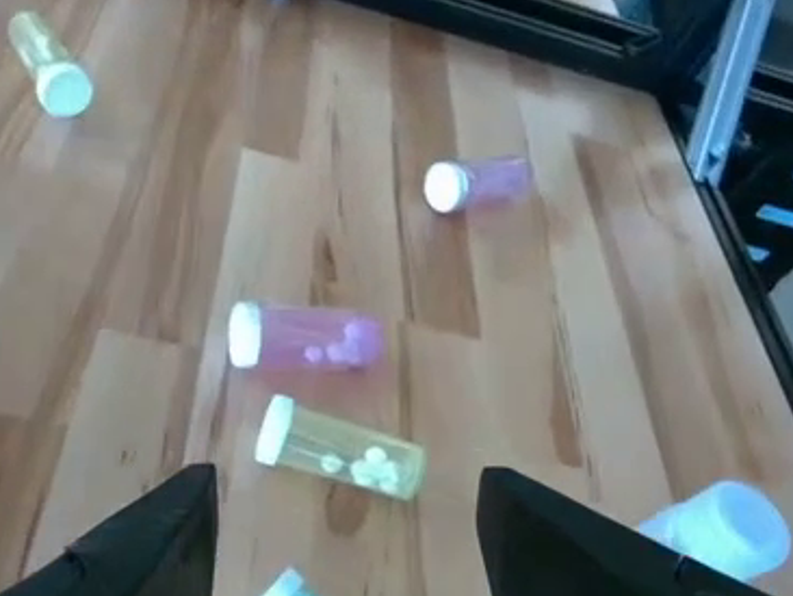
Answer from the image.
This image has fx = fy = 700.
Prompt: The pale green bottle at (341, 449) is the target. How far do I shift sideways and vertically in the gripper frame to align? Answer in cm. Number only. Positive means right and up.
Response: [0.6, -6.1]

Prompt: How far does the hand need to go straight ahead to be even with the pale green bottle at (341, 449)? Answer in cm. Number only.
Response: 14.6

